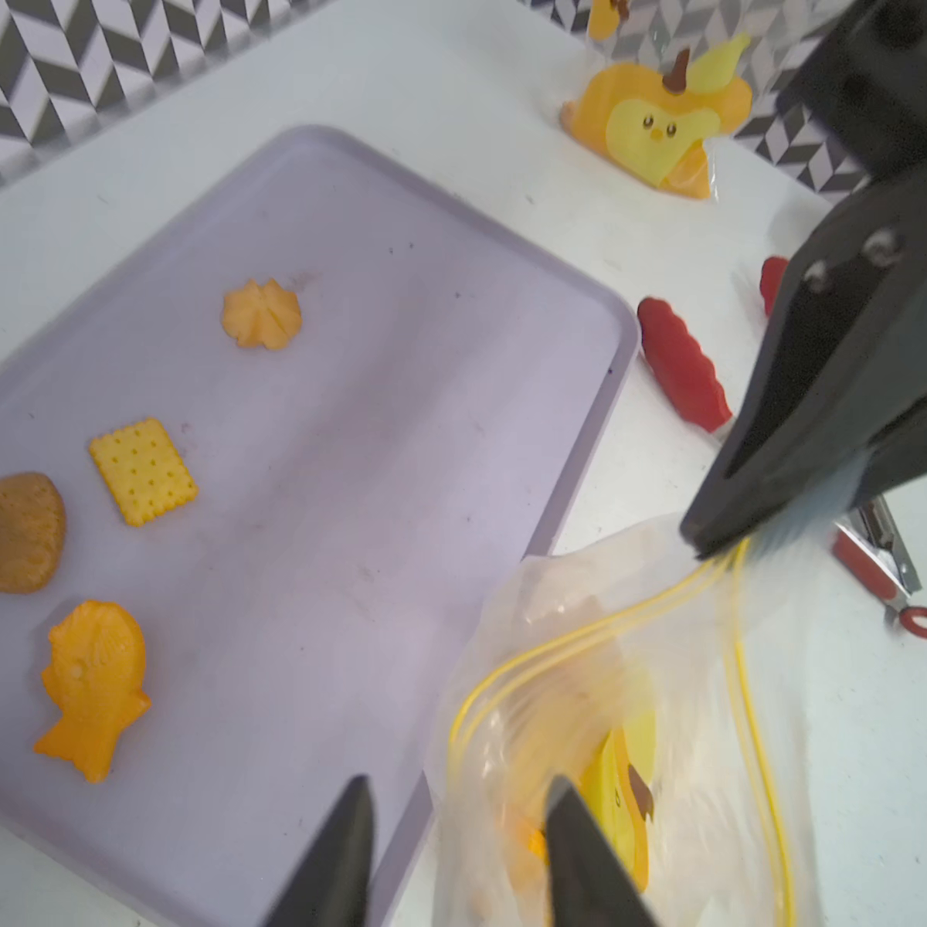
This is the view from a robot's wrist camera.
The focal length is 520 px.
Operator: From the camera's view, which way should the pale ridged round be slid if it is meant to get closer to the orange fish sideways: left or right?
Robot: left
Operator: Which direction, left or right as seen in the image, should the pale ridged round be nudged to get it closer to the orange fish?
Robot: left
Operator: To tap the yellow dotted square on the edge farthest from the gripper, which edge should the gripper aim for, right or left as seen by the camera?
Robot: left
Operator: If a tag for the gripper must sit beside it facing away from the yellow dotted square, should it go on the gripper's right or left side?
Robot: right
